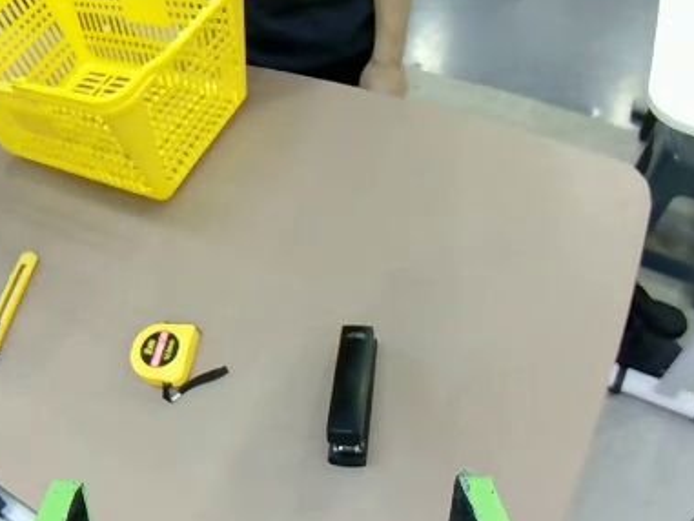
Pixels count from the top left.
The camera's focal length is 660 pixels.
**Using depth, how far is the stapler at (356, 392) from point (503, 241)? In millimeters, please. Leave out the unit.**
231

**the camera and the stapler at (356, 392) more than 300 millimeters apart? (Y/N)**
Y

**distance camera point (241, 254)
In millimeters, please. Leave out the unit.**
673

